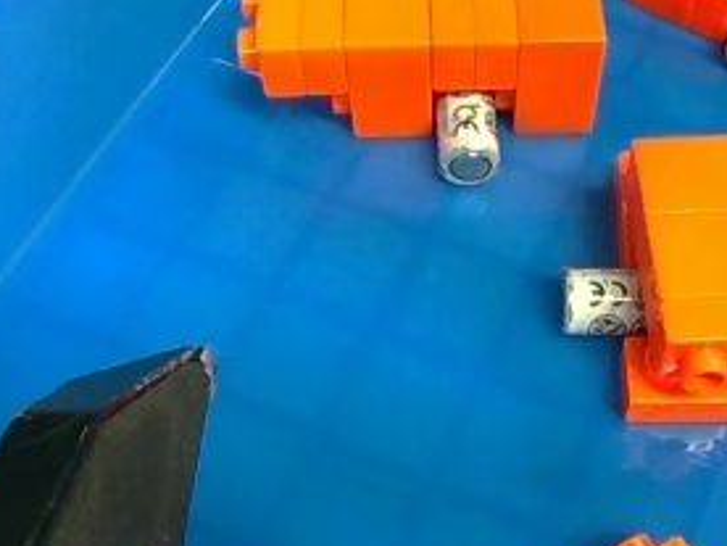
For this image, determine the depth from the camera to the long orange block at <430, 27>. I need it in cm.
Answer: 21.2 cm
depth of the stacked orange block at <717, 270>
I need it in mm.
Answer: 177 mm
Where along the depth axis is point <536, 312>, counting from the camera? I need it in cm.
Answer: 20.6 cm
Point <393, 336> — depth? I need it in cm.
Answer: 20.6 cm
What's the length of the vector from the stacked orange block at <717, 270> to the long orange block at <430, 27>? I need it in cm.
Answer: 7.7 cm
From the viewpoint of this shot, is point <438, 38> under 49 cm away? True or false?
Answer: true
